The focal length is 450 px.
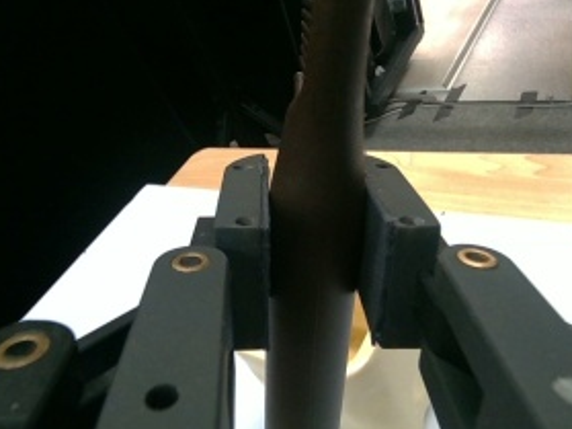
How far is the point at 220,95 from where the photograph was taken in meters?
1.451

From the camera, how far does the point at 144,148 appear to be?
1264mm

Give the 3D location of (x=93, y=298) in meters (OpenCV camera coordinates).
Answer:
(-0.208, 0.091, 0.476)

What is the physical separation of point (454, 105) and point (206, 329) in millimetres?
1693

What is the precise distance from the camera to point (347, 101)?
8.4 cm

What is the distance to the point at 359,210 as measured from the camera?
9.2 cm

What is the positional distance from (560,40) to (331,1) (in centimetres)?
192.5

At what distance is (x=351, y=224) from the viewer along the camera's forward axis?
9.1 cm

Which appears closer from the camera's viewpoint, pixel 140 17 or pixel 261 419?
pixel 261 419

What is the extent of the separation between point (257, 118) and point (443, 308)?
1.516m

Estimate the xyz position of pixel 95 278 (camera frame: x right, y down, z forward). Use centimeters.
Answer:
(-21.6, 7.2, 50.0)

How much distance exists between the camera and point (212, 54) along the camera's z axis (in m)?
1.354

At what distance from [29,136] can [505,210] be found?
973mm

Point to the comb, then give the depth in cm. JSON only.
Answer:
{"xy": [324, 212], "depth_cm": 8.8}

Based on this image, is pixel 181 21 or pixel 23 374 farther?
pixel 181 21

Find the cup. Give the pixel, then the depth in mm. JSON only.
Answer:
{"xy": [376, 388], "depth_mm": 200}

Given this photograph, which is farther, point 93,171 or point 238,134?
point 238,134

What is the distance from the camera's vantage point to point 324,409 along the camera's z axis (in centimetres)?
10.6

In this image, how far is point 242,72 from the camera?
1.475 meters
